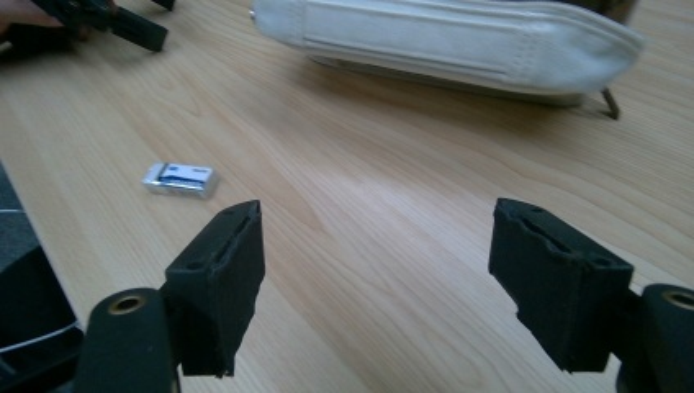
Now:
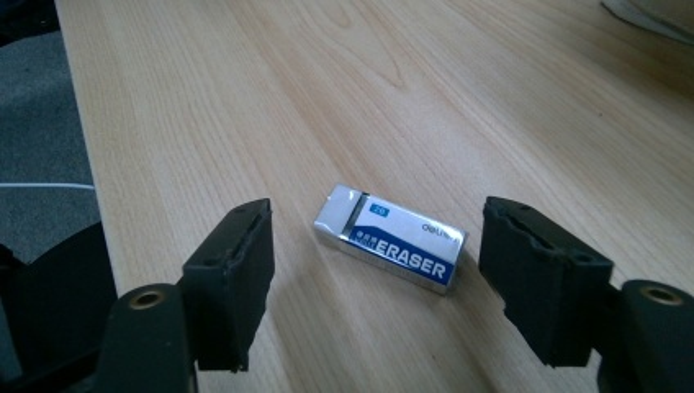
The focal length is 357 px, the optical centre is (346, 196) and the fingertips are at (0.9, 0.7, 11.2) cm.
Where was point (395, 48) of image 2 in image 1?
[197, 96]
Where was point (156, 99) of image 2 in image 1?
[54, 148]
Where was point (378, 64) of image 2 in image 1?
[187, 106]
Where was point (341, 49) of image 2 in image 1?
[166, 102]
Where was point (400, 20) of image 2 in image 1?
[202, 81]
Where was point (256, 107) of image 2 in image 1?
[117, 140]
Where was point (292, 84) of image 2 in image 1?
[138, 124]
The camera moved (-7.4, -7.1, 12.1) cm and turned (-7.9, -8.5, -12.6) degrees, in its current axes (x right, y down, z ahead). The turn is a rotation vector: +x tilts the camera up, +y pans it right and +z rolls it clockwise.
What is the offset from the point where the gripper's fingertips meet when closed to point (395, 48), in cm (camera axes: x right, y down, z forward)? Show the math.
In image 1: (197, 96)
Lens distortion: small
With the camera's turn undone = (197, 96) rotated by (7.9, 8.5, 12.6) degrees = (280, 21)
Parallax in x = 280 − 395 = -115 px
Pixels from centre = 280 − 346 = -66 px
Depth = (focal length × move right − pixels from centre × move ahead) ÷ parallax = (357 × (-7.4) − (-66) × 12.1) ÷ (-115) = (-2641.8 − (-798.6)) ÷ (-115) = -1843.2 ÷ (-115) = 16.0 cm
Right of the camera = (x − centre x) × depth ÷ focal length = (395 − 346) × 16.0 ÷ 357 = 2.2 cm
Down from the camera = (y − centre y) × depth ÷ focal length = (48 − 196) × 16.0 ÷ 357 = -6.6 cm
From the fingertips = (right, down, depth) − fingertips = (2.2, -6.6, 16.0) − (0.9, 0.7, 11.2) = (1.3, -7.3, 4.8) cm
Would closing now pinch that exact spot? no
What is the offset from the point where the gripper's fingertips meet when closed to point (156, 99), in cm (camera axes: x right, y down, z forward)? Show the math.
In image 1: (54, 148)
Lens distortion: small
With the camera's turn undone = (54, 148) rotated by (7.9, 8.5, 12.6) degrees = (145, 50)
Parallax in y = 50 − 99 = -49 px
Pixels from centre = 50 − 196 = -146 px
Depth = (focal length × move down − pixels from centre × move ahead) ÷ parallax = (357 × (-7.1) − (-146) × 12.1) ÷ (-49) = (-2534.7 − (-1766.6)) ÷ (-49) = -768.1 ÷ (-49) = 15.7 cm
Right of the camera = (x − centre x) × depth ÷ focal length = (156 − 346) × 15.7 ÷ 357 = -8.4 cm
Down from the camera = (y − centre y) × depth ÷ focal length = (99 − 196) × 15.7 ÷ 357 = -4.3 cm
From the fingertips = (right, down, depth) − fingertips = (-8.4, -4.3, 15.7) − (0.9, 0.7, 11.2) = (-9.3, -5.0, 4.5) cm
Would closing now pinch that exact spot? no
